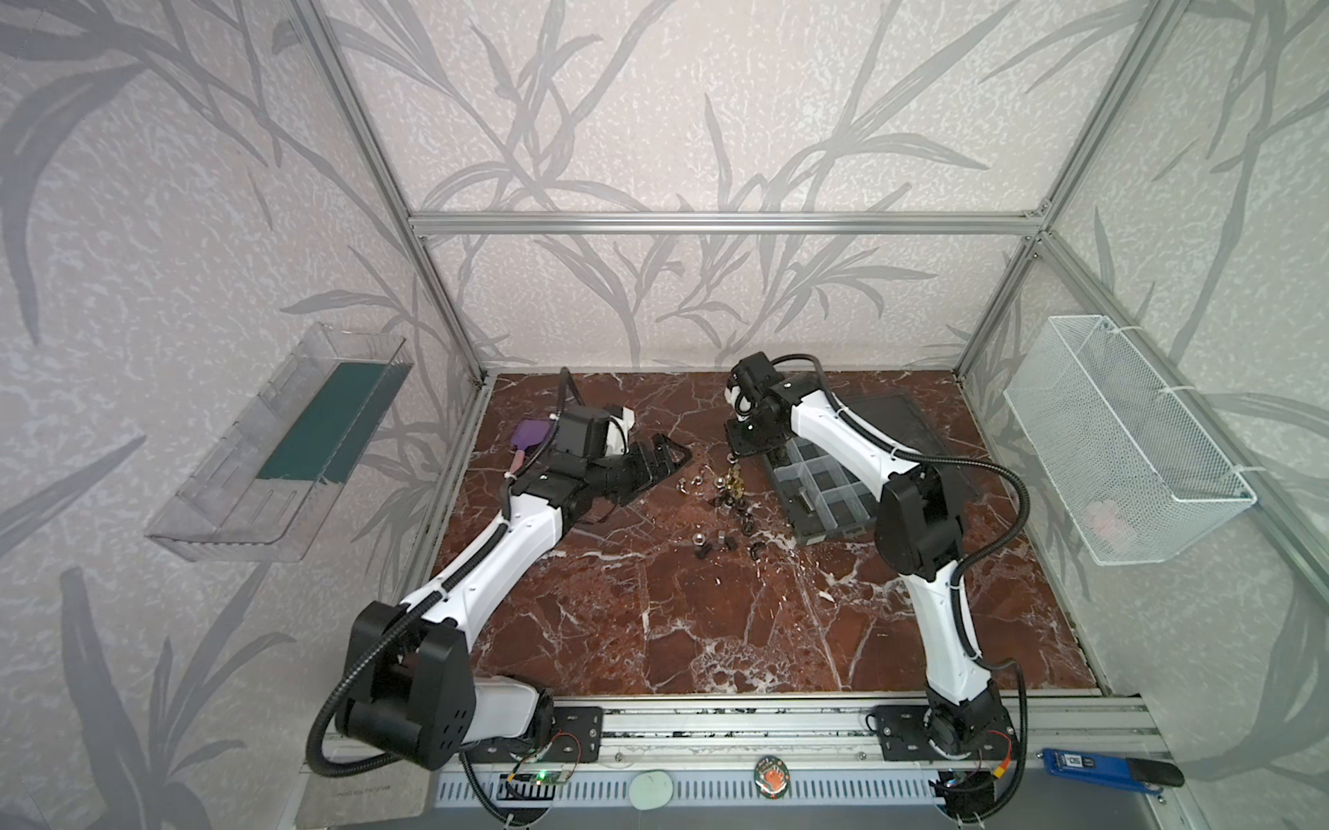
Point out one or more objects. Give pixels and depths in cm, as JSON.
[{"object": "blue black handheld tool", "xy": [1136, 775], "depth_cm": 74.3}, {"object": "brass wing nut", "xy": [737, 486], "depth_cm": 102.4}, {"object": "white wire mesh basket", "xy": [1134, 492], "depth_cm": 77.6}, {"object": "aluminium base rail", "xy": [606, 752], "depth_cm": 74.4}]
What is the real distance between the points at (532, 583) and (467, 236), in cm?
67.9
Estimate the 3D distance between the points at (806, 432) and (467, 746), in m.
0.665
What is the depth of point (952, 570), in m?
0.609
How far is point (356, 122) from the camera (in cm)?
81.0
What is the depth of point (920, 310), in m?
1.165
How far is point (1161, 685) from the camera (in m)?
0.753
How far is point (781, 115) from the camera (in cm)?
84.6
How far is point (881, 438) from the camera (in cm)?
62.6
